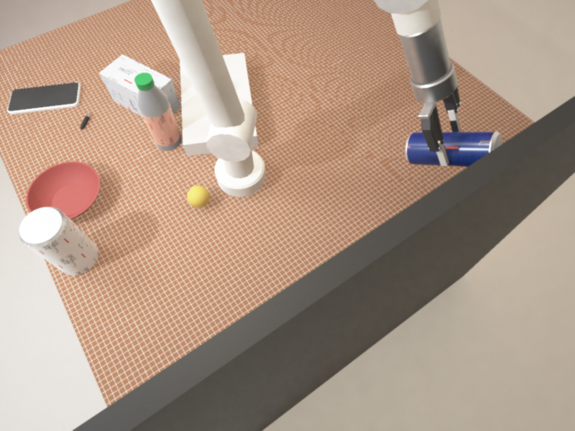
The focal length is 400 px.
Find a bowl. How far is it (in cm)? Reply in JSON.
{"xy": [65, 189], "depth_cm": 74.7}
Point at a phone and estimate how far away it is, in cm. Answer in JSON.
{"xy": [44, 98], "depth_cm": 85.5}
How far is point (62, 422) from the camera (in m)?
1.144
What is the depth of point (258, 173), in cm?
72.4
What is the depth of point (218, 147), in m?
0.627
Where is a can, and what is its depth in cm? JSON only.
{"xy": [455, 146], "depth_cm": 59.8}
